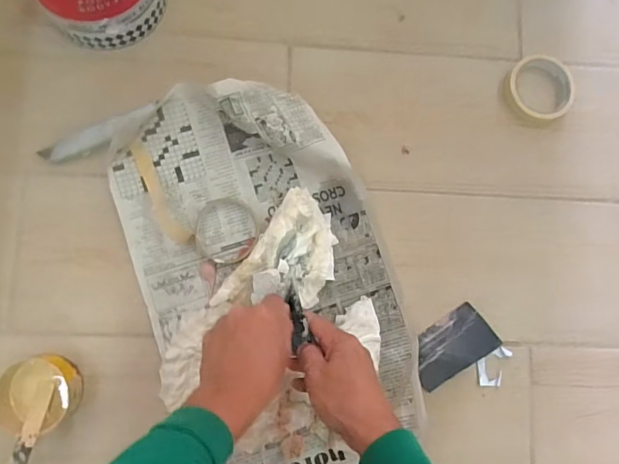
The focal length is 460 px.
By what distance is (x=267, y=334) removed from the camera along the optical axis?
17.18 inches

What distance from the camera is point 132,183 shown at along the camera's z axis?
584 millimetres

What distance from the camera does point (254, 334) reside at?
42.9cm

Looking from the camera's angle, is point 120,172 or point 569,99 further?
point 569,99

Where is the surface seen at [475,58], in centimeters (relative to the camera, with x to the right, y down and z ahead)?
(23.9, -24.9, 66.5)

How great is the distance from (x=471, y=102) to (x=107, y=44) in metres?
0.50

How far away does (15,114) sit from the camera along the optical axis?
0.62 meters

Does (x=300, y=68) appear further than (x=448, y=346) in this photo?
Yes

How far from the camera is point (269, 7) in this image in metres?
0.63

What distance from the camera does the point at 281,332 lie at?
45.4 cm

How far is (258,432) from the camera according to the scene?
55.7 cm

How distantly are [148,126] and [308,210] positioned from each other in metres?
0.23

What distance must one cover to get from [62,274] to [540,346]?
624mm

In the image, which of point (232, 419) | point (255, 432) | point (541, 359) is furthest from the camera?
point (541, 359)

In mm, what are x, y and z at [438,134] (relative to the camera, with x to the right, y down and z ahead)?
(180, -137, 647)

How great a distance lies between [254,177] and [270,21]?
218 millimetres

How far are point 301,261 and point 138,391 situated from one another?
0.26 meters

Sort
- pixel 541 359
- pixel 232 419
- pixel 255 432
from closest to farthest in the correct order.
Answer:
pixel 232 419 → pixel 255 432 → pixel 541 359

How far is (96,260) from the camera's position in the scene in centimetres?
57.9

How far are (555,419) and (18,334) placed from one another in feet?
2.28

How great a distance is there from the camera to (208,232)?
59.6 cm

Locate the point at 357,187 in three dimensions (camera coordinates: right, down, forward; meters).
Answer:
(0.063, -0.059, 0.604)

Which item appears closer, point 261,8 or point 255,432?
point 255,432
